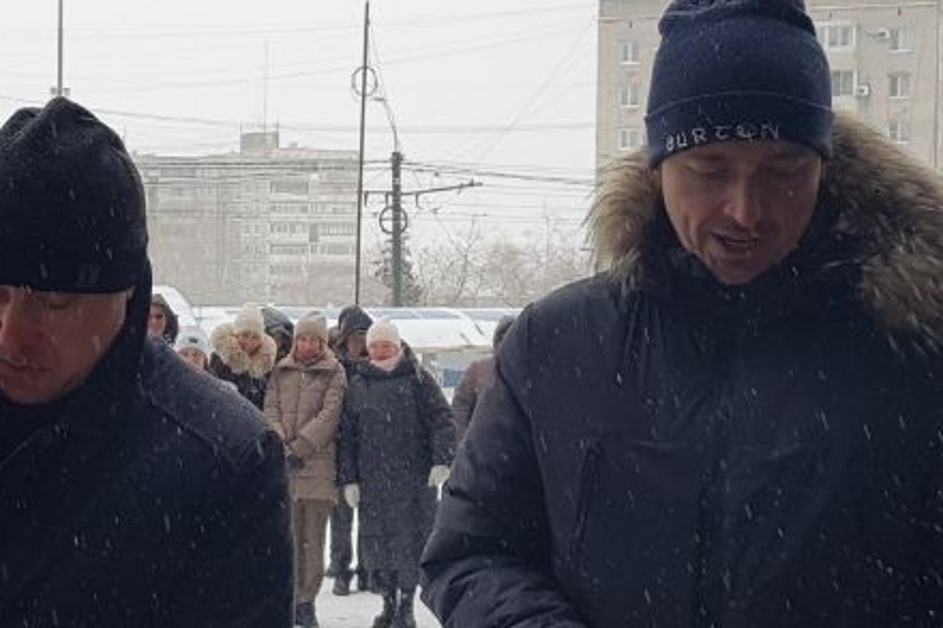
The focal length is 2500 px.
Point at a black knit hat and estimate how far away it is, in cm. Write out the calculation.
Location: (738, 67)
Opposite edges: (648, 148), (806, 7)
Size in the image = sqrt((806 - 648)^2 + (148 - 7)^2) = 212 px
True size: about 27.6 cm
Distance = focal length * true size / size in the image = 2500 * 27.6 / 212 = 325.5 cm
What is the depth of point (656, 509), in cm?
323.9
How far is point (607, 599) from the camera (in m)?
3.273
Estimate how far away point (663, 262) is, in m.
3.346
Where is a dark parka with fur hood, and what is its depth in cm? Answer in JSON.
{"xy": [791, 596], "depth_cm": 315.8}
